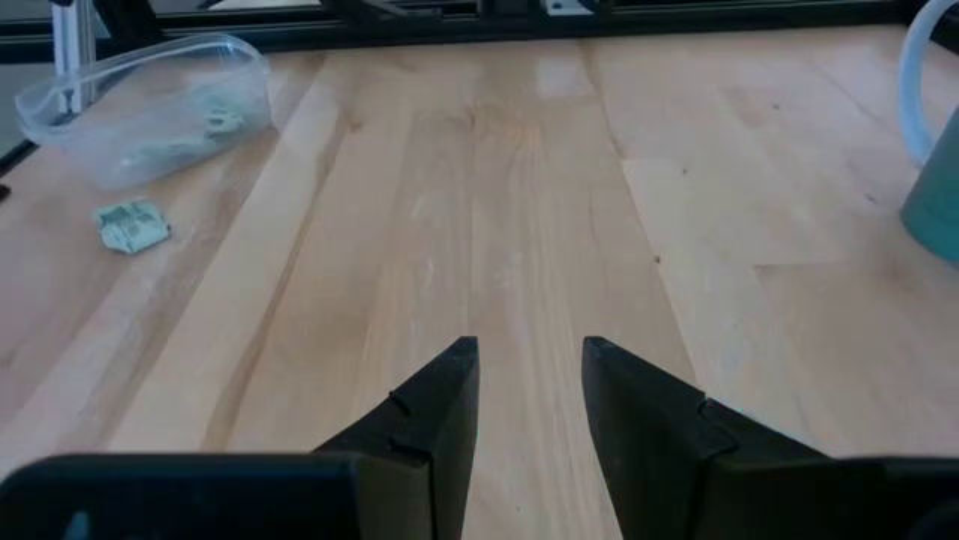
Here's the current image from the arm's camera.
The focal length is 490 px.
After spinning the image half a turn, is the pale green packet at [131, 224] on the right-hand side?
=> Yes
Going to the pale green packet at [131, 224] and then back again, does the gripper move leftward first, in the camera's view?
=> Yes
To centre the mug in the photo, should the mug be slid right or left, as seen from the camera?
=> Left
